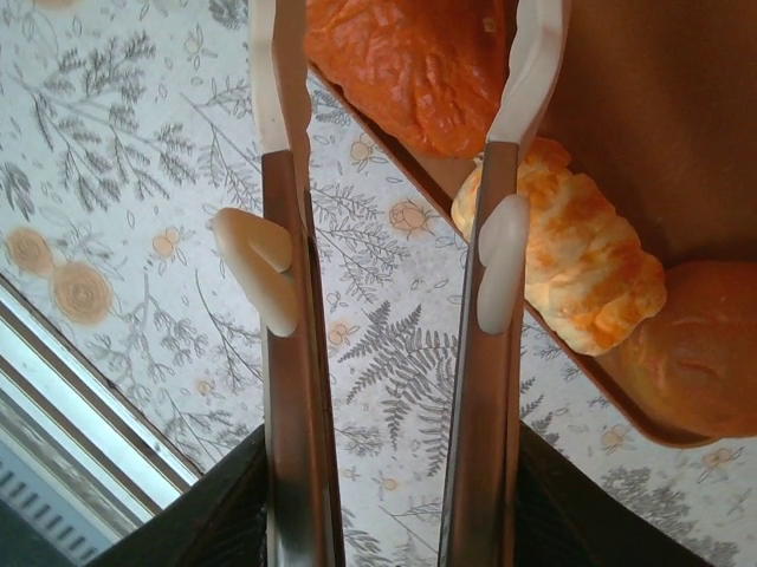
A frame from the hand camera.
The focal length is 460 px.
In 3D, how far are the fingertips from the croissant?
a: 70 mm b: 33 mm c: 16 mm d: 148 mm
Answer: d
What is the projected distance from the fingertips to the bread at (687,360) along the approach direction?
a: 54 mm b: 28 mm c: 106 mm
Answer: c
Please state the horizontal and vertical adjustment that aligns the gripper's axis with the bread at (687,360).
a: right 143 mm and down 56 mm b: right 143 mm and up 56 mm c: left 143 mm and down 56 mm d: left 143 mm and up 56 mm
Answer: a
